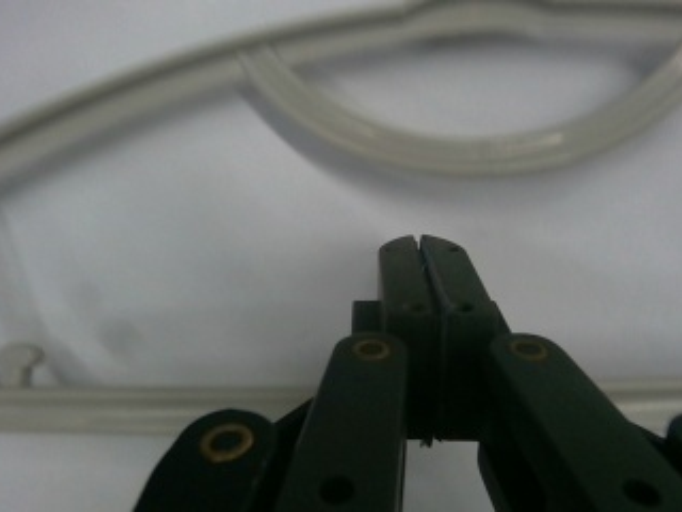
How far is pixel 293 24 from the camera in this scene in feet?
0.452

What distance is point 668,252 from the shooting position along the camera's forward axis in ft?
0.380

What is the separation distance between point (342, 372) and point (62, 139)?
126 millimetres

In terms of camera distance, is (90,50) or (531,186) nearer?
(531,186)

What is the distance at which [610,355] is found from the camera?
0.379ft

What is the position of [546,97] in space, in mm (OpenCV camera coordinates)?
(58, -44, 125)

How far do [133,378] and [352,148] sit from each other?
0.090m

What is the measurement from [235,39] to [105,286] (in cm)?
8.2

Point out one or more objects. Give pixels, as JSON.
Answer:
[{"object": "grey plastic hanger", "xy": [459, 150]}]

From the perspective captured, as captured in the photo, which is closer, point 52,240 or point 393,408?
point 393,408

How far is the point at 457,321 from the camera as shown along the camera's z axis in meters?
0.075

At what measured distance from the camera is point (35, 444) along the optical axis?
13.7 centimetres

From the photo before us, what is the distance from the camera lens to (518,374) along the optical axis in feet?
0.211

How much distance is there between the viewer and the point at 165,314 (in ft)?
0.444

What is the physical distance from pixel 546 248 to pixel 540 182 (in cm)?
1.8

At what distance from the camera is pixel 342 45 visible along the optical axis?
0.135 meters

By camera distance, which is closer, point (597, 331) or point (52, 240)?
point (597, 331)

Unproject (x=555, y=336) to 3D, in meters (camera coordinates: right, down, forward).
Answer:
(0.057, 0.021, 0.118)
